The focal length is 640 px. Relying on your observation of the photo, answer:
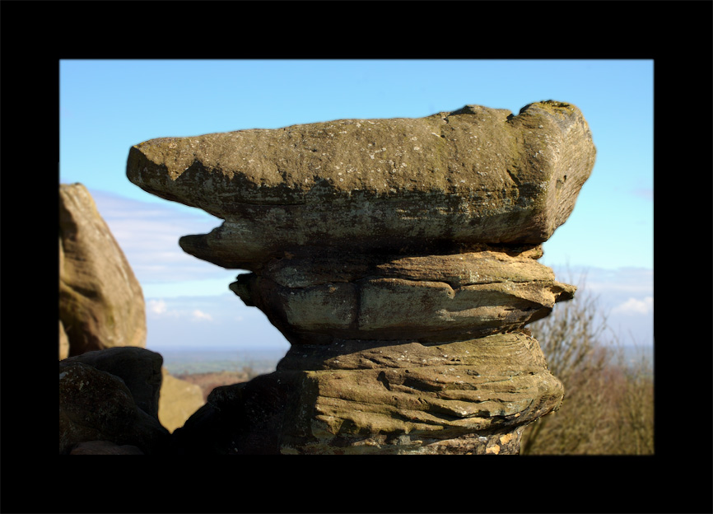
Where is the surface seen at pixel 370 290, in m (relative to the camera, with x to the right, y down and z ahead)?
(0.14, 0.35, 6.73)

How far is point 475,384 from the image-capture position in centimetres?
663

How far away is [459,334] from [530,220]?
1.46m

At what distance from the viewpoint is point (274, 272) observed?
23.1 ft

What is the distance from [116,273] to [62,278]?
57.7 inches

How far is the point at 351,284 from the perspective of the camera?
6855 millimetres

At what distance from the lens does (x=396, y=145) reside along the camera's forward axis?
666 cm

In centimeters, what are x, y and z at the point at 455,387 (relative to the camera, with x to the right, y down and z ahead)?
(102, 135, 658)

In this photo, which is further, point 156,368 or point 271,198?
point 156,368

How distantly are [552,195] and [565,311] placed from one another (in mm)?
15624

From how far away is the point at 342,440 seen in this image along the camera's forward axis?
251 inches

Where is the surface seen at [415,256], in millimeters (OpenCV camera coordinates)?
(631, -4, 6840)

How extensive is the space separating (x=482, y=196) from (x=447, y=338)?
1.59 m

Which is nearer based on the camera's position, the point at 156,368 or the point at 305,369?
the point at 305,369

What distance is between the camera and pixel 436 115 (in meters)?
7.38

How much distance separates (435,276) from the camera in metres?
6.71

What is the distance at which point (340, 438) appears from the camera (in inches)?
251

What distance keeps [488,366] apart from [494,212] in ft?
5.41

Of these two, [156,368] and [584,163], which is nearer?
[584,163]

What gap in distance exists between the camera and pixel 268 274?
714cm

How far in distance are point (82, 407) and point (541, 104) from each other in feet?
20.7
